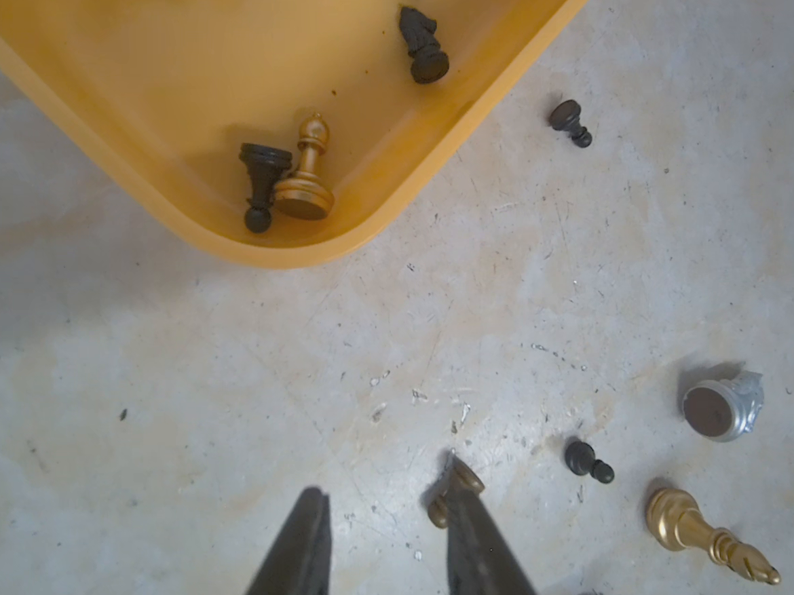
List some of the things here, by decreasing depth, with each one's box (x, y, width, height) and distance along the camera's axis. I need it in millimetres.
1. gold chess piece: [646, 488, 134, 97], 232 mm
2. black chess piece: [564, 440, 51, 44], 225 mm
3. black chess piece: [549, 99, 43, 49], 223 mm
4. gold chess piece: [428, 455, 57, 74], 204 mm
5. black chess piece: [398, 6, 51, 77], 201 mm
6. black chess piece: [240, 143, 52, 90], 178 mm
7. gold chess piece: [274, 113, 61, 107], 176 mm

